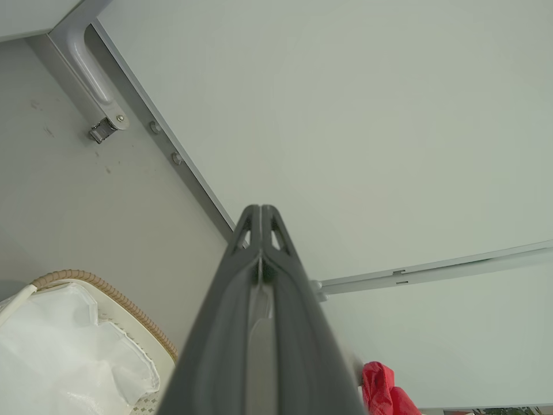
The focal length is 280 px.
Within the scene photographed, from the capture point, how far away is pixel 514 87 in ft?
1.676

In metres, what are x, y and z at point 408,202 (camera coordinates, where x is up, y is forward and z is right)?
(0.013, 0.709, 0.323)

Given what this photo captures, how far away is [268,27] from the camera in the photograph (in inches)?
20.15

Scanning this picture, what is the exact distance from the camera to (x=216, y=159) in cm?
69.8

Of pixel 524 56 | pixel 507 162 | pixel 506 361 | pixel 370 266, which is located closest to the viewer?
pixel 524 56

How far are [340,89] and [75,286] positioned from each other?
1.843 feet

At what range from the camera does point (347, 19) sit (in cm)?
48.9

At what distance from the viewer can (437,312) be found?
3.085 ft

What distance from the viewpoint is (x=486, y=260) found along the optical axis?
0.794 meters

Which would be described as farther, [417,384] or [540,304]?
[417,384]

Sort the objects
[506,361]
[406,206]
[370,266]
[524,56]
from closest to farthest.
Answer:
[524,56] → [406,206] → [370,266] → [506,361]

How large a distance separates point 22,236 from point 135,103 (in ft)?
1.395

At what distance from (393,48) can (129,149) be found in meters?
0.594

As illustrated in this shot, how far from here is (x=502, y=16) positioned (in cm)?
44.9

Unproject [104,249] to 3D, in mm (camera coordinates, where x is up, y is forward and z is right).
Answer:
(-81, 512, -332)

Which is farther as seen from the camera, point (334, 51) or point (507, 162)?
point (507, 162)

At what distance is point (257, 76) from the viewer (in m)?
0.569

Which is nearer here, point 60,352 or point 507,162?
point 60,352

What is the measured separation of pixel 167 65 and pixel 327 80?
343 mm

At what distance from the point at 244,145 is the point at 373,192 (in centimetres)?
33.5

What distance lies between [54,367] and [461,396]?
155.4cm

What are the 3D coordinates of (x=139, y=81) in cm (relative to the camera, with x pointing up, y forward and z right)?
(29.0, 60.0, -31.2)

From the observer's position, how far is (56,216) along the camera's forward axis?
44.6 cm
